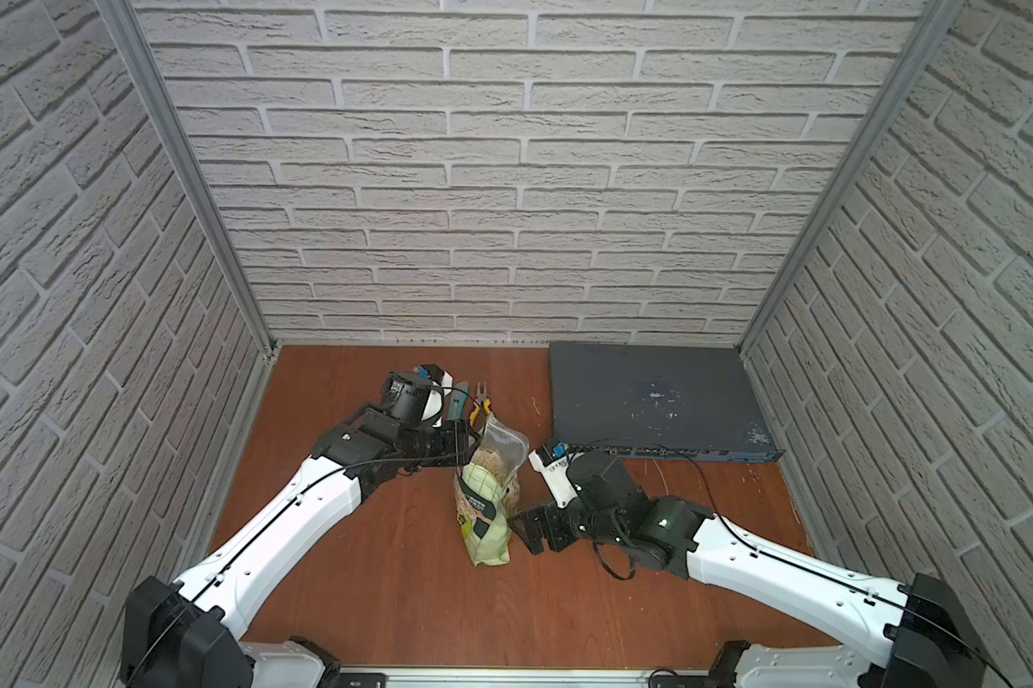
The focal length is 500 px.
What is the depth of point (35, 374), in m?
0.61
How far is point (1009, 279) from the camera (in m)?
0.64
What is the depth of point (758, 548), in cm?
51.5
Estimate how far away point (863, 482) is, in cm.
88.8
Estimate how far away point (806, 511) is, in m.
1.02
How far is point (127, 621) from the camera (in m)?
0.41
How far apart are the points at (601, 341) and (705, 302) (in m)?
0.25
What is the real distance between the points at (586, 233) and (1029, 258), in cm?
64.6
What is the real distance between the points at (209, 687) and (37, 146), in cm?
65.9
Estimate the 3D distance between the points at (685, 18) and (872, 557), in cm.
92.7
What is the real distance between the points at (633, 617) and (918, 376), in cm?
58.2
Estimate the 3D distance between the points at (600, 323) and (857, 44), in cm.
65.0
